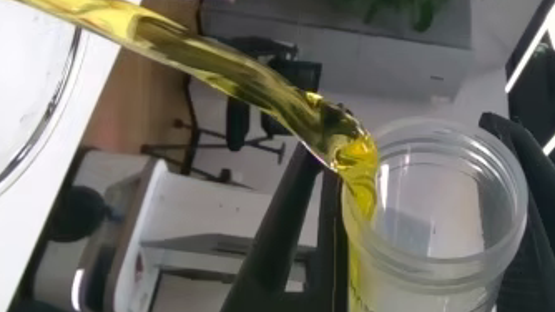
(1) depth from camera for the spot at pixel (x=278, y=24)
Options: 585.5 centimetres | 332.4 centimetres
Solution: 332.4 centimetres
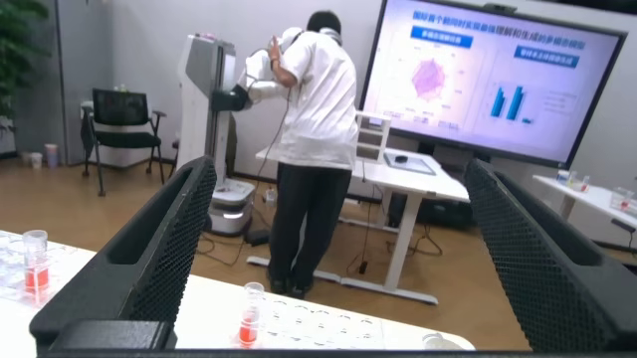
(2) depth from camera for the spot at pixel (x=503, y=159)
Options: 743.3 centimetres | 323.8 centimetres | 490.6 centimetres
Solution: 323.8 centimetres
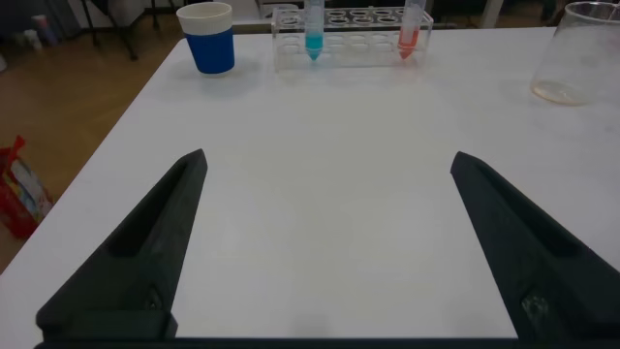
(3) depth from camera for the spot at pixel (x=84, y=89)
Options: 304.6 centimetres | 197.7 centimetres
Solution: 197.7 centimetres
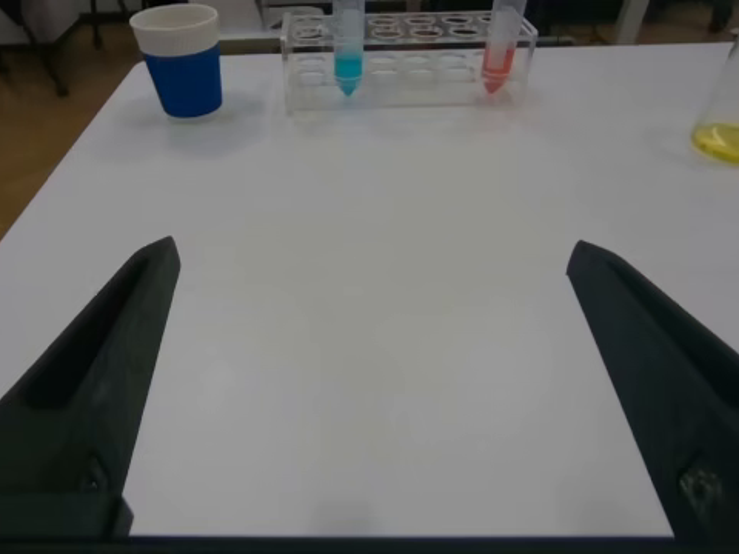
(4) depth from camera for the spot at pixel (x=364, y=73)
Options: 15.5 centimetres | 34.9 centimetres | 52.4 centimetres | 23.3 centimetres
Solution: 52.4 centimetres
